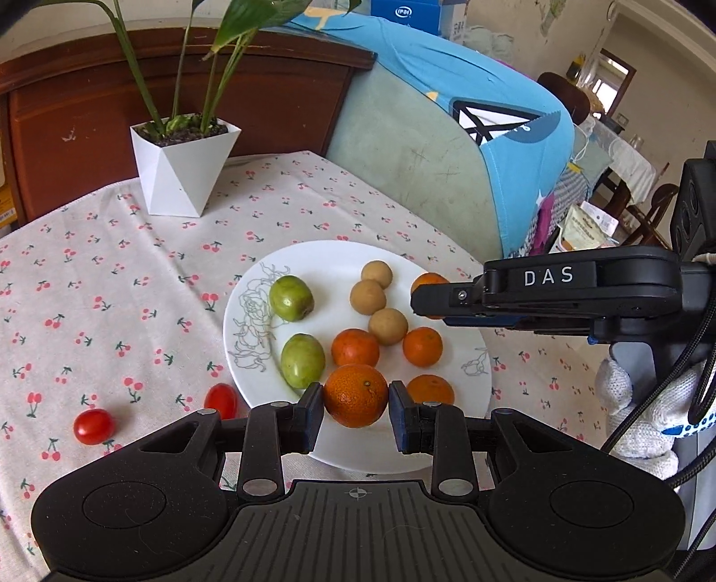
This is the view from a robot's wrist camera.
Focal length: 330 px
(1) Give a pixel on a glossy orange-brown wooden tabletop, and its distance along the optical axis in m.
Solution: The camera can't see the glossy orange-brown wooden tabletop from here.
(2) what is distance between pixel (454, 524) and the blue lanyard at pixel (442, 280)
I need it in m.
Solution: I can't spot any blue lanyard.
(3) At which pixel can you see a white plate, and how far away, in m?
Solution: (344, 264), 0.294 meters
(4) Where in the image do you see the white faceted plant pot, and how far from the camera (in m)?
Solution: (181, 168), 0.238 meters
